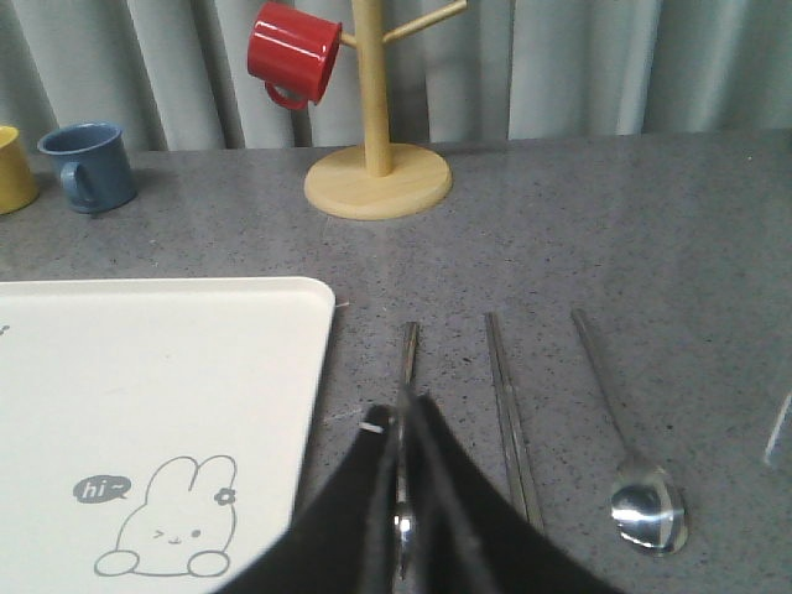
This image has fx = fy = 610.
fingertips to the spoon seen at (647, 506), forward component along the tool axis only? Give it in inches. 6.1 in.
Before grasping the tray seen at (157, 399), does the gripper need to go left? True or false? True.
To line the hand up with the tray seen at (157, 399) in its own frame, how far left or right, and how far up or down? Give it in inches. 6.1 in left, then 5.4 in down.
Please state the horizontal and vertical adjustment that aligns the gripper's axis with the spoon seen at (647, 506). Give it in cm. 12.6 cm right, then 14.5 cm down.
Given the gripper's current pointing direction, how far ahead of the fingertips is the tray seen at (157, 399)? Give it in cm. 24.3 cm.
